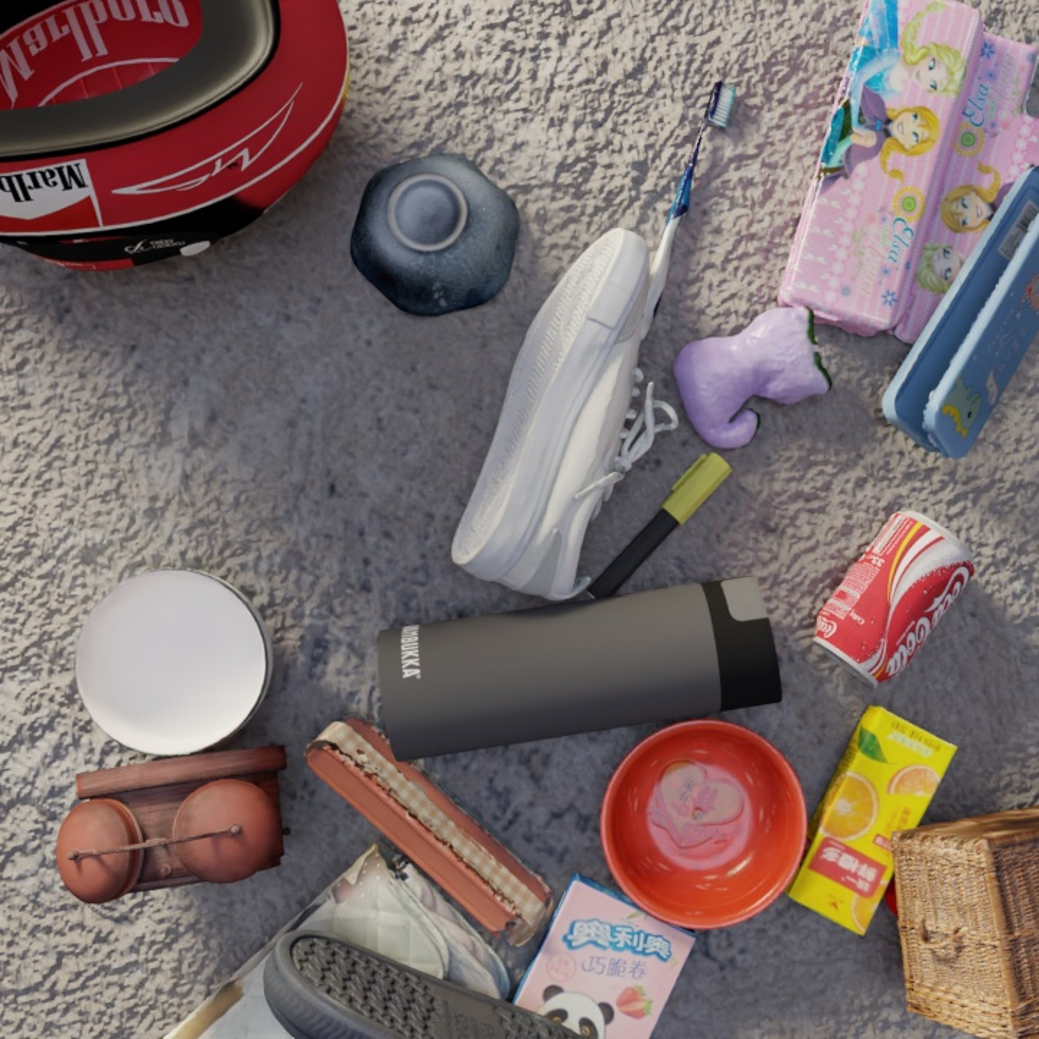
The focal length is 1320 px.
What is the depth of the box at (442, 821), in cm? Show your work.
Edge pixels: (323, 730), (541, 929)
Real span across the view ≈ 18.8 cm
Apparent span = √((541 - 323)² + (929 - 730)²) = 295 px
Depth = focal length · real span / apparent span = 1320 · 18.8 / 295 = 84.1 cm
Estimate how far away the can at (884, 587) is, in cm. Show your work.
Edge pixels: (943, 527), (845, 664)
Real span across the view ≈ 10.9 cm
Apparent span = √((943 - 845)² + (664 - 527)²) = 168 px
Depth = focal length · real span / apparent span = 1320 · 10.9 / 168 = 85.6 cm
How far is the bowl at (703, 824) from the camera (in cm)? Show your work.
Edge pixels: (703, 719), (703, 930)
Real span across the view ≈ 13.4 cm
Apparent span = 930 - 719 = 211 px
Depth = focal length · real span / apparent span = 1320 · 13.4 / 211 = 83.8 cm
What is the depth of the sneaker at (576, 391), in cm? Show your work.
Edge pixels: (667, 232), (541, 597)
Real span across the view ≈ 24.5 cm
Apparent span = √((667 - 541)² + (597 - 232)²) = 386 px
Depth = focal length · real span / apparent span = 1320 · 24.5 / 386 = 83.8 cm
